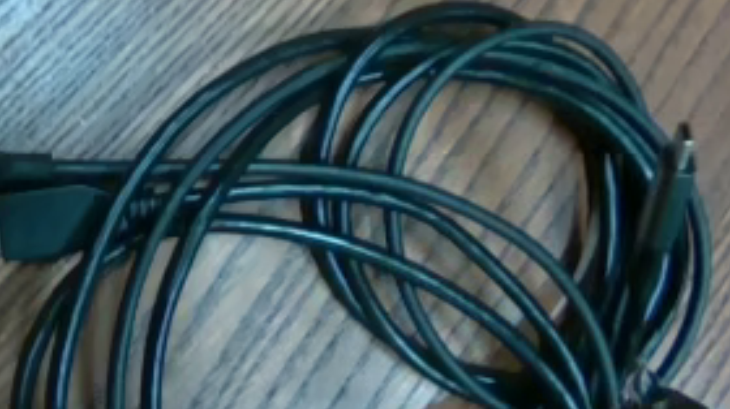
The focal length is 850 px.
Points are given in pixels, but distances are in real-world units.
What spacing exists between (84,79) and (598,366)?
5.51 inches

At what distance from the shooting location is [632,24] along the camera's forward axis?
0.812 feet

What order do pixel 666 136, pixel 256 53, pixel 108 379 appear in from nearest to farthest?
pixel 108 379 → pixel 256 53 → pixel 666 136

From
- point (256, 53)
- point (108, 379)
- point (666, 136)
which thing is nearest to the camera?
point (108, 379)

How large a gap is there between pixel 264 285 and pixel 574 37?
0.101 m

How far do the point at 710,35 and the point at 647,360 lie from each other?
94 mm

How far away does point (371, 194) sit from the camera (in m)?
0.207

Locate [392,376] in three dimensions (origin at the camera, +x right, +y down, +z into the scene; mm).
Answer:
(6, 43, 225)

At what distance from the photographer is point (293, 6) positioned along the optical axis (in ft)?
0.692

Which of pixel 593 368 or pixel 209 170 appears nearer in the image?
pixel 209 170

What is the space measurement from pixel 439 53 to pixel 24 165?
0.335 ft

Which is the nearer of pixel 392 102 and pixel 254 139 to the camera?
pixel 254 139

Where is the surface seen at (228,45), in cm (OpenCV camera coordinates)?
(-3.4, -3.9, 20.5)

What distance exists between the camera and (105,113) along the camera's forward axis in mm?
195

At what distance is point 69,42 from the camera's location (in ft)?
0.627

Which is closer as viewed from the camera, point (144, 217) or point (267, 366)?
point (144, 217)

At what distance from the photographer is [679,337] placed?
0.241 m

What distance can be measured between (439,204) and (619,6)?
0.084m

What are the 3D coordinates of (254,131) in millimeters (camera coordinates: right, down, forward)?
(-26, -17, 197)

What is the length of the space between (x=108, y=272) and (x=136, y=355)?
0.072 feet

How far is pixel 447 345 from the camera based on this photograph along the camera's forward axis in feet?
0.758

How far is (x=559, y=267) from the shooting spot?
0.213 m

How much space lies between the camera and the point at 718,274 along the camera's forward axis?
260 mm
